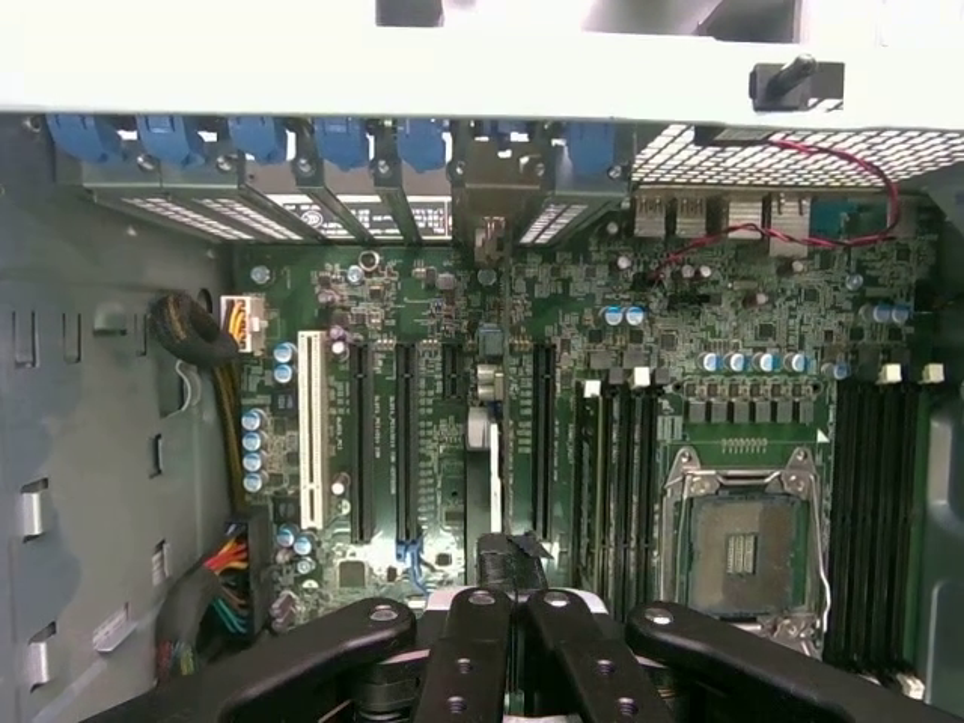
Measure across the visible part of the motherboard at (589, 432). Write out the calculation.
Actual size ~ 27.2 cm
Edge pixels: (245, 441), (836, 426)
Size in pixels = sqrt((836 - 245)**2 + (441 - 426)**2) = 591 px
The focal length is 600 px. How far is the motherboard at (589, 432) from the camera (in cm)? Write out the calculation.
Distance from the camera = focal length * actual size / size in pixels = 600 * 27.2 / 591 = 27.6 cm
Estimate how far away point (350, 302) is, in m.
0.26
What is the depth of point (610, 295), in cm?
26.8
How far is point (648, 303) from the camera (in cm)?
26.9
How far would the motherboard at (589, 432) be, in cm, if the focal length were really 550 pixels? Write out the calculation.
Distance from the camera = focal length * actual size / size in pixels = 550 * 27.2 / 591 = 25.3 cm
